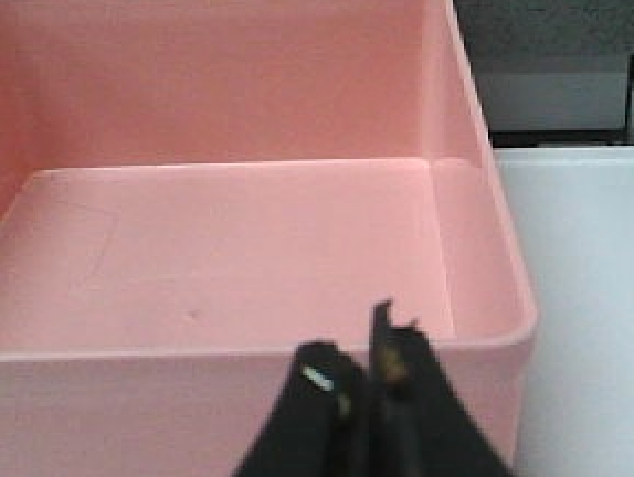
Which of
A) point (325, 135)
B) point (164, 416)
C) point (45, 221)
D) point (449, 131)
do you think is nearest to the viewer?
point (164, 416)

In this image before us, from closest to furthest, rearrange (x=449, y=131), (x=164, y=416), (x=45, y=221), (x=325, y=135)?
(x=164, y=416)
(x=449, y=131)
(x=45, y=221)
(x=325, y=135)

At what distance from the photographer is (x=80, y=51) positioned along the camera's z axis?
562 millimetres

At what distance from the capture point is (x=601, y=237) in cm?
51.5

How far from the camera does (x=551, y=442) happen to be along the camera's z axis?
0.397 meters

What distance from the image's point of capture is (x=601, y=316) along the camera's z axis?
0.460 meters

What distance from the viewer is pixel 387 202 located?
1.816 feet

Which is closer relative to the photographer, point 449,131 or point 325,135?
point 449,131

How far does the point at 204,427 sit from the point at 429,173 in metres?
0.308

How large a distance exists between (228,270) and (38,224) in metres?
0.109

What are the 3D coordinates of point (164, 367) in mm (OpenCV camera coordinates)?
(-39, 33, 284)

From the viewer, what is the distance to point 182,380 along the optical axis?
0.286 meters

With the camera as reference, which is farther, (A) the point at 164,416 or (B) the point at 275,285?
(B) the point at 275,285

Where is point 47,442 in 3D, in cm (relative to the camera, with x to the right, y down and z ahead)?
(-7.1, 5.3, 29.8)

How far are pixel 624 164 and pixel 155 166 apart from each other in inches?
9.97

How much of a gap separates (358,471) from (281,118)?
49.5cm

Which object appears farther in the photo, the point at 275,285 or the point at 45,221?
the point at 45,221

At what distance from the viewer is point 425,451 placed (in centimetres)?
8.9

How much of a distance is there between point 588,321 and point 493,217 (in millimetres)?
141

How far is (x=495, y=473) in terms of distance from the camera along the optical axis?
8.7cm

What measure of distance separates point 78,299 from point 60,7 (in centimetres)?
16.0

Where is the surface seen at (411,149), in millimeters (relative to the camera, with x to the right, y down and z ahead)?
(52, -49, 588)

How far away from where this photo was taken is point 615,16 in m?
0.560
